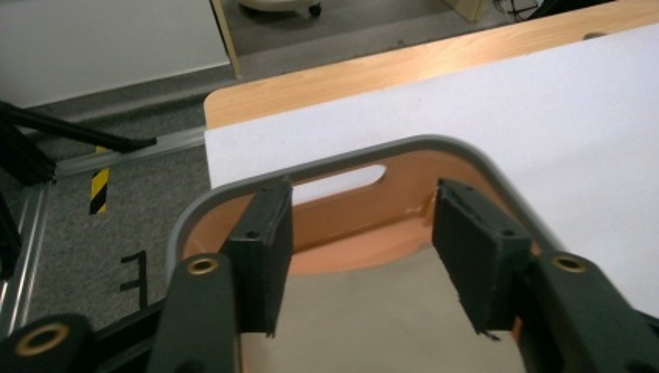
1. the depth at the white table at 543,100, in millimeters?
368
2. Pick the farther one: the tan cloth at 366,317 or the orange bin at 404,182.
orange bin
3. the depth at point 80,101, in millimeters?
1257
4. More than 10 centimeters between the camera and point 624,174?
yes
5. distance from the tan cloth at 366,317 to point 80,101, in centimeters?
147.9
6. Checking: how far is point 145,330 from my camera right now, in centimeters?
6.2
